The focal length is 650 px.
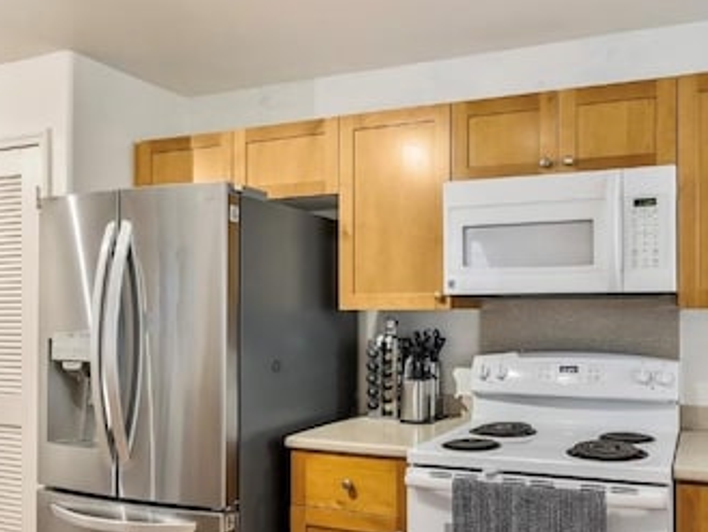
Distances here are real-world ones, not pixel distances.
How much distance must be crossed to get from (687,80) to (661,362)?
37.2 inches

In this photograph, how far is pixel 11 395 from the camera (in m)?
3.04

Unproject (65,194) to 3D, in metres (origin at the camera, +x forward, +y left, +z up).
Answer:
(2.73, 1.07, 0.26)

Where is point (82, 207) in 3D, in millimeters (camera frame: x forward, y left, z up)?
(2473, 913, 190)

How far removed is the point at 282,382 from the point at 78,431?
28.4 inches

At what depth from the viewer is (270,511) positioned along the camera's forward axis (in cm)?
233

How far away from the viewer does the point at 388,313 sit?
9.36 feet

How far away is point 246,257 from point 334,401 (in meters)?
0.76

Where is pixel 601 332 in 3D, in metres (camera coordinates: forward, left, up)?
(2.34, -0.95, -0.25)

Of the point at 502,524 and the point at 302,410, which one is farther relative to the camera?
the point at 302,410

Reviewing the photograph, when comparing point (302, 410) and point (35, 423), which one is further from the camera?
point (35, 423)

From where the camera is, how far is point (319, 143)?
2680 mm

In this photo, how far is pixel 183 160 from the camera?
3.00 meters

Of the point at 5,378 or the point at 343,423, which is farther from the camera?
the point at 5,378

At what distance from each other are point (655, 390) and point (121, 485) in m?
1.85

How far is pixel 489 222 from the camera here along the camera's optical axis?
7.22 ft

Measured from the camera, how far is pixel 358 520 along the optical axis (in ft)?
7.07

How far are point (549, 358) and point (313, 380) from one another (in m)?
0.93

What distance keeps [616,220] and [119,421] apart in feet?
5.78

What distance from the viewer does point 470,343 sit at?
104 inches

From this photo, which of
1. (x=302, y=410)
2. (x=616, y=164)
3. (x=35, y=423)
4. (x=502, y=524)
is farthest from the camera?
(x=35, y=423)

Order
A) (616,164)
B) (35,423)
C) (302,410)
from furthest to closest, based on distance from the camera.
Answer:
(35,423)
(302,410)
(616,164)

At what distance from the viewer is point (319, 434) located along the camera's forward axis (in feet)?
7.75
